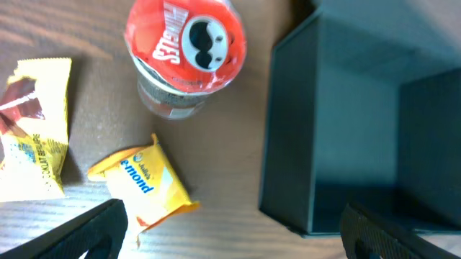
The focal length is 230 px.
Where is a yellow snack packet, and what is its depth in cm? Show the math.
Position in the image: (34, 139)
Opposite edges: (31, 199), (36, 59)
Size in pixels = √((36 − 31)² + (199 − 59)²) = 140 px
True size ≈ 10.6 cm
Depth = focal length × true size ÷ size in pixels = 230 × 10.6 ÷ 140 = 17.4 cm
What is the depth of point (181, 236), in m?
0.219
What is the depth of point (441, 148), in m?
0.261
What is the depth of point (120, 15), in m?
0.219
